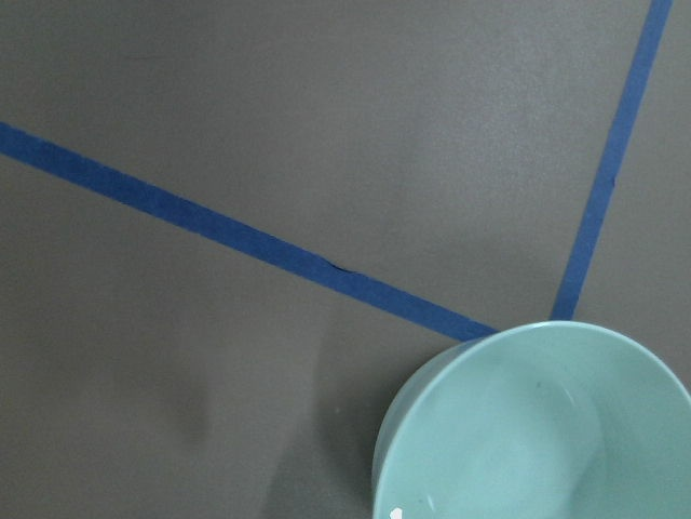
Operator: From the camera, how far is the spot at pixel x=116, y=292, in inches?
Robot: 6.9 inches
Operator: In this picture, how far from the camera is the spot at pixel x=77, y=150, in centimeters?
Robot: 17.3 centimeters
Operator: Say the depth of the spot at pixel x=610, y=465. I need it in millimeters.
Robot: 195 millimeters
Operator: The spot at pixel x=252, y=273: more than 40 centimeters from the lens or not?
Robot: no
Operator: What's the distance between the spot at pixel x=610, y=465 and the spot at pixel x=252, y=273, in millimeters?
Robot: 157 millimeters
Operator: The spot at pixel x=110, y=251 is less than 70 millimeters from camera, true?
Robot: no
